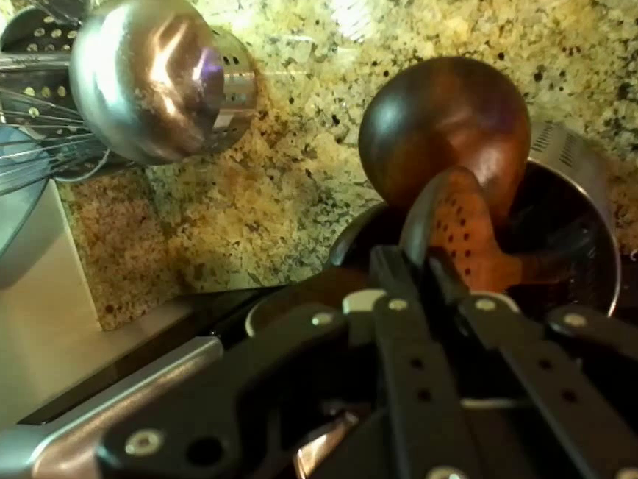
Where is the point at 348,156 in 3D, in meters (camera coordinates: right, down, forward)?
(0.026, -0.075, 0.484)

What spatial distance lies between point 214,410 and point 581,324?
0.258 feet

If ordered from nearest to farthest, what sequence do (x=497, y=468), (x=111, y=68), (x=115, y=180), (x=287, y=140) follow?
(x=497, y=468), (x=111, y=68), (x=287, y=140), (x=115, y=180)

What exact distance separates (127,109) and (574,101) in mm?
312

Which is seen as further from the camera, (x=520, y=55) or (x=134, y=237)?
(x=134, y=237)

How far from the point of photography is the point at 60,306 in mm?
498

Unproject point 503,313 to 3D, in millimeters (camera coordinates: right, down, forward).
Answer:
(42, 17, 122)

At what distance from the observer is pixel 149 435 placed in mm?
84

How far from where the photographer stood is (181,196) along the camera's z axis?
576 mm

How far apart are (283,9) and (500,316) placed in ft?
1.38

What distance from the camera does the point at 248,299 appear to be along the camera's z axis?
1.793ft

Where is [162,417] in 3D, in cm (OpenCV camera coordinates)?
(-2.6, 2.9, 8.9)

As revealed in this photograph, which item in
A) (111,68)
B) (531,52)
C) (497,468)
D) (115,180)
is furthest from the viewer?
(115,180)

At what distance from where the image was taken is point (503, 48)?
1.338ft

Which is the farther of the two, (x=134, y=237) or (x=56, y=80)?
(x=134, y=237)

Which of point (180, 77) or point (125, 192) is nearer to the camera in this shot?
point (180, 77)

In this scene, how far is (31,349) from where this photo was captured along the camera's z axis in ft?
1.53

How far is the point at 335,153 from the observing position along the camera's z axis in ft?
1.60

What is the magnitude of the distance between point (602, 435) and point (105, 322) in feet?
1.72

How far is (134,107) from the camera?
0.911 feet

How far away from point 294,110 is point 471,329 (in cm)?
40.6

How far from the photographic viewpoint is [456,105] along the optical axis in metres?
0.21

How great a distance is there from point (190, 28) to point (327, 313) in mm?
226
